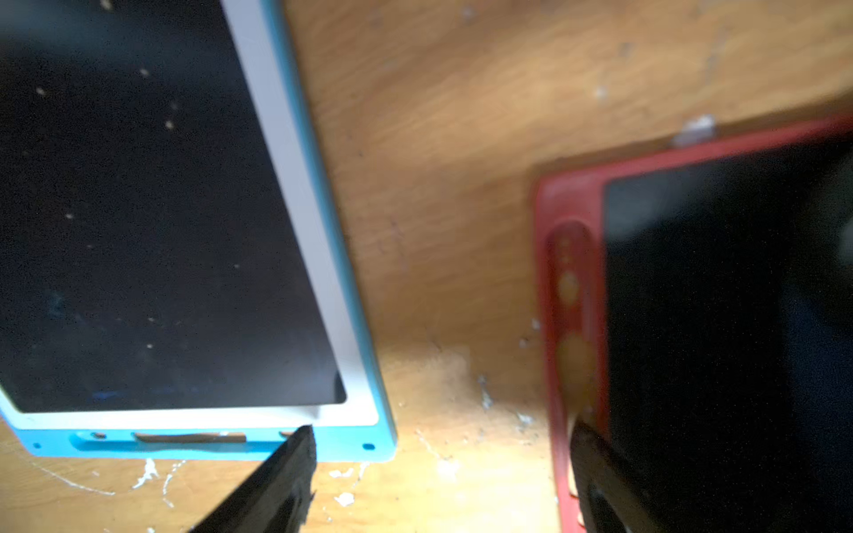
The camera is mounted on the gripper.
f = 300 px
What's the left/right, up/down, in/out move that gets the jaws onto the blue-framed tablet seen at (x=161, y=230) (mm)?
Left: 79 millimetres, up: 59 millimetres and forward: 19 millimetres
